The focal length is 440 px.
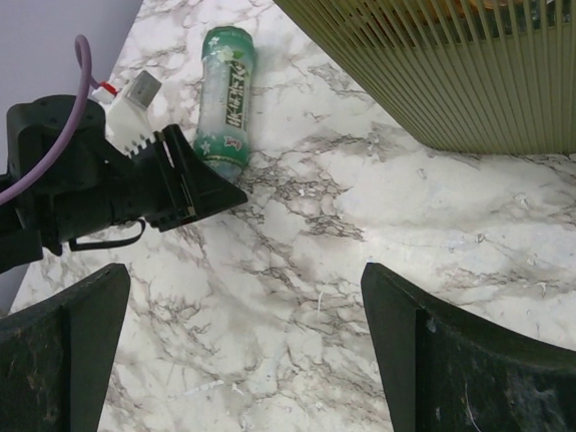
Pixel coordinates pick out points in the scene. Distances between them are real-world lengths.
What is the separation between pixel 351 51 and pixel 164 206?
0.251 metres

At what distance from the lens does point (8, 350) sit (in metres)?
0.076

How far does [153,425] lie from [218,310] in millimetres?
164

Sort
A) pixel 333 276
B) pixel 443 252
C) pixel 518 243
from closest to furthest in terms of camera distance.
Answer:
pixel 518 243 < pixel 443 252 < pixel 333 276

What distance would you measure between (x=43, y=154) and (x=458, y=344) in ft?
1.058

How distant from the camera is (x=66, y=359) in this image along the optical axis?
0.099 m

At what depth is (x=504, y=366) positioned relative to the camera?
6.5cm

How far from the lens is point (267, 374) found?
0.449 meters

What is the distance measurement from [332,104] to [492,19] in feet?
0.965

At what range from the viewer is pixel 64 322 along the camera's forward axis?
9.8 cm

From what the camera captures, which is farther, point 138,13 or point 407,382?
point 138,13

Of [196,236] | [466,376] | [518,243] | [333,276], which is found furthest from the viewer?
[196,236]

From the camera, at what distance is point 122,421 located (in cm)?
53.6

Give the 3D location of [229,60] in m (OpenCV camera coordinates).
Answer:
(-0.071, -0.187, 0.518)

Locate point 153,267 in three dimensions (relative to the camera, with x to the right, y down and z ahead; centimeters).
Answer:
(-18.0, 6.8, 57.1)

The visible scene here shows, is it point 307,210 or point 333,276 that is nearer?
point 333,276

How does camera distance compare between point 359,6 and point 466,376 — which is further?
point 359,6

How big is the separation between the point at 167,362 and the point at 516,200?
0.415 metres

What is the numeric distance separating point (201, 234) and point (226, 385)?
18.2 cm

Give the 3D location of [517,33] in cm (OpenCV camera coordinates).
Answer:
(10.4, -8.3, 20.1)

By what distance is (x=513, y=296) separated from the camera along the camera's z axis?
1.165ft

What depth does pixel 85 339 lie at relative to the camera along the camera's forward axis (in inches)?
4.29

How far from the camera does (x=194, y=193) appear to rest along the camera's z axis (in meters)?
0.427
